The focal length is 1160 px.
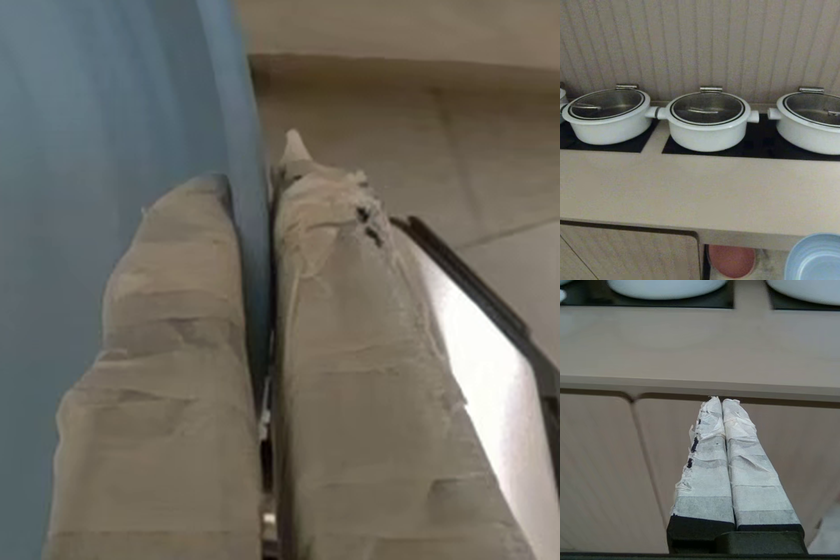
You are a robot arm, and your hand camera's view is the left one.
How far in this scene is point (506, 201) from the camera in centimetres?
110.2

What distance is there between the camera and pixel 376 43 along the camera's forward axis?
2.472ft

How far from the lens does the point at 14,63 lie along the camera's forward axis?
16.3 centimetres

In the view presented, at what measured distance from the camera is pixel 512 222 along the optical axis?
1.099m

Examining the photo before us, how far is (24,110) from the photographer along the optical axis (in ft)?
0.538

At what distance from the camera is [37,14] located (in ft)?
0.522

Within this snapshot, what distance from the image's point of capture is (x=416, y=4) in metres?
0.673

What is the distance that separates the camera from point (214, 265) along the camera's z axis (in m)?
0.115

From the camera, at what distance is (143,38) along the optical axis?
151 millimetres
